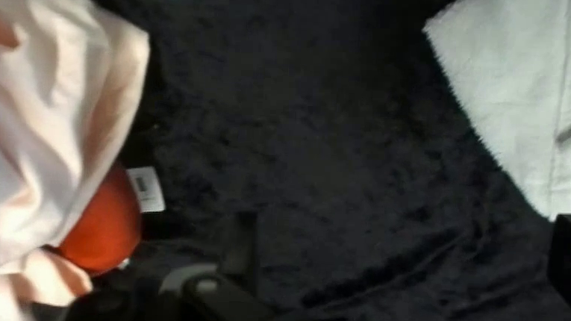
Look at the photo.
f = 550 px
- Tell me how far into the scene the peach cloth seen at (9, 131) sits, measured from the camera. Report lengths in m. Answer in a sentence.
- The peach cloth seen at (9, 131) appears at a camera distance of 0.245 m.
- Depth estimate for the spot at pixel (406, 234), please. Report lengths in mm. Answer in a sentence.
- The z-distance from the camera to the spot at pixel (406, 234) is 361 mm.
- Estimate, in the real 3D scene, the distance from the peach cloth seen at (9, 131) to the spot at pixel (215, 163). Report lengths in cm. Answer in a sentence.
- Going straight from the peach cloth seen at (9, 131) to the spot at pixel (215, 163) covers 13.4 cm.
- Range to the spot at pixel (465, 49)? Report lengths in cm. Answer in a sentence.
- Seen from the camera, the spot at pixel (465, 49) lies at a depth of 28.4 cm.
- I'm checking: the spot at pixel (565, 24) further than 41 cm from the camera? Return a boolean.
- False
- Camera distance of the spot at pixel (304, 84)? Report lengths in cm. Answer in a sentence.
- Along the camera's viewing axis, the spot at pixel (304, 84) is 32.2 cm out.
